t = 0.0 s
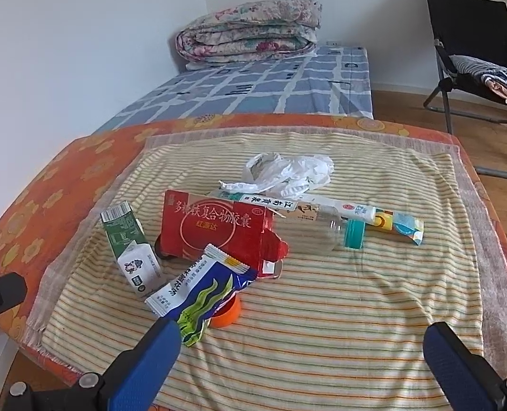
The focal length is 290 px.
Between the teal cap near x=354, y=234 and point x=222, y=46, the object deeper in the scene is point x=222, y=46.
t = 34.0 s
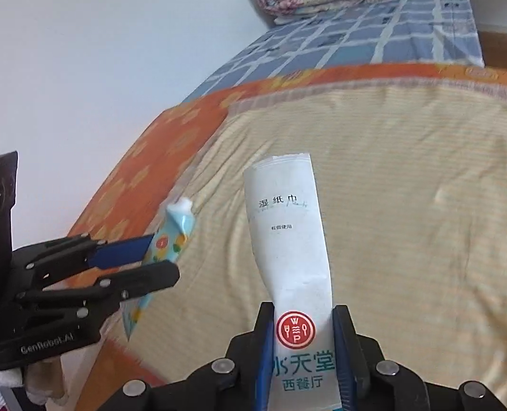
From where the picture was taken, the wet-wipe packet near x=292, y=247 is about 12.9cm away.
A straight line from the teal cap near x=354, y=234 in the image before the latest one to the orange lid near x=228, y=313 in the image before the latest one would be 15.6cm long.
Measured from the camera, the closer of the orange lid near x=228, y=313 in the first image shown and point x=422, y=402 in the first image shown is point x=422, y=402 in the first image shown.
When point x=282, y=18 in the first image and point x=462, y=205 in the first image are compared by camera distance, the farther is point x=282, y=18 in the first image.
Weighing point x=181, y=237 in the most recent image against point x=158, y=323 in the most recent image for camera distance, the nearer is point x=181, y=237 in the most recent image.
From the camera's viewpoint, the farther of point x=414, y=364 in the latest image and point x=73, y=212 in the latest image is point x=73, y=212 in the latest image.
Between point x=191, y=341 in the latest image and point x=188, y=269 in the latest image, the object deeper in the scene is point x=188, y=269 in the latest image.
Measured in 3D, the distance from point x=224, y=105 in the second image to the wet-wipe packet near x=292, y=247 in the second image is 63.9cm.
